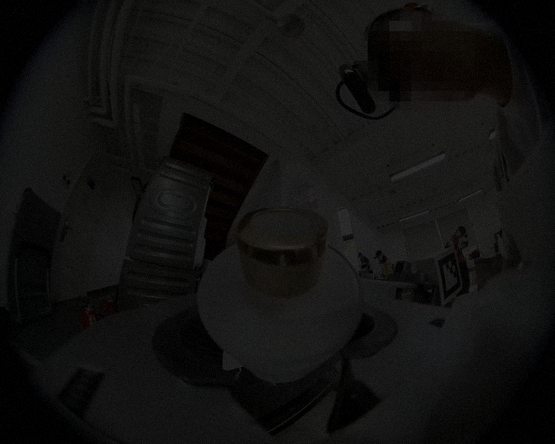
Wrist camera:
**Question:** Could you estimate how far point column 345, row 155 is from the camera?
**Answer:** 1.79 metres

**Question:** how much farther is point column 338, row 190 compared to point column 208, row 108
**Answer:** 1.72 metres

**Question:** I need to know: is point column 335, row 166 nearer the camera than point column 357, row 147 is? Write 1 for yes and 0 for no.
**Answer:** 0

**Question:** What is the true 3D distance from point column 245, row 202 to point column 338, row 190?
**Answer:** 2.01 metres

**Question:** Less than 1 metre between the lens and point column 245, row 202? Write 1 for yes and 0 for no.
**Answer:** 0

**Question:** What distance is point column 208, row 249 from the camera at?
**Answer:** 2.58 metres

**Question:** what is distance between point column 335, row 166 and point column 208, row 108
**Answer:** 2.14 metres

